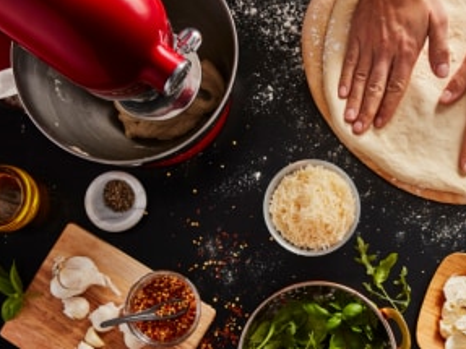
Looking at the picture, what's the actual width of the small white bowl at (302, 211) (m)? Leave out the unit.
0.10
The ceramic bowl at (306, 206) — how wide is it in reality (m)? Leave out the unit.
0.10
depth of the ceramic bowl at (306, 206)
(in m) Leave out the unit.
1.23
